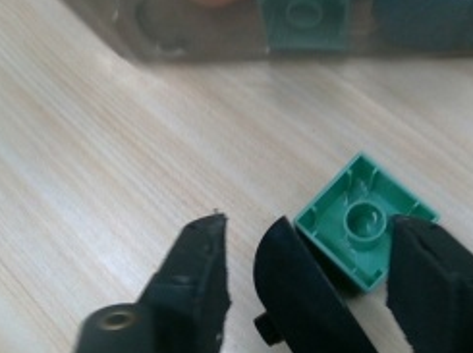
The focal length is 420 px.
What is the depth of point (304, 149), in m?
0.16
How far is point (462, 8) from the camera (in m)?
0.14
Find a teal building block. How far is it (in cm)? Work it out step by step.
Location: (344, 222)
Opposite edges: (330, 257), (399, 185)
Apparent size = √((399 − 330)² + (257 − 185)²) = 100 px
Actual size ≈ 3.1 cm
Distance from the camera = focal length × actual size / apparent size = 420 × 3.1 / 100 = 13.0 cm
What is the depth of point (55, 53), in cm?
18.9
